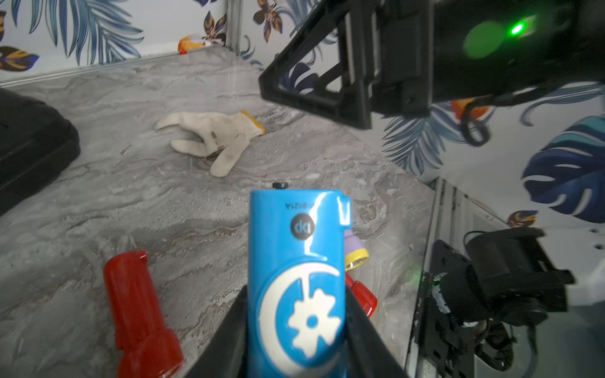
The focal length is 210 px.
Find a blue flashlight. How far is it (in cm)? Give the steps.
Location: (296, 262)
Endpoints: (248, 283), (345, 285)
Span in the image = sqrt((345 - 248)^2 + (285 - 283)^2) = 97 px
Real span: about 3.3 cm
Depth = focal length * real span / span in the image = 210 * 3.3 / 97 = 7.1 cm
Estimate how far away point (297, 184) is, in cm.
39.6
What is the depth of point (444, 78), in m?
0.113
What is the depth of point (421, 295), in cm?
33.0
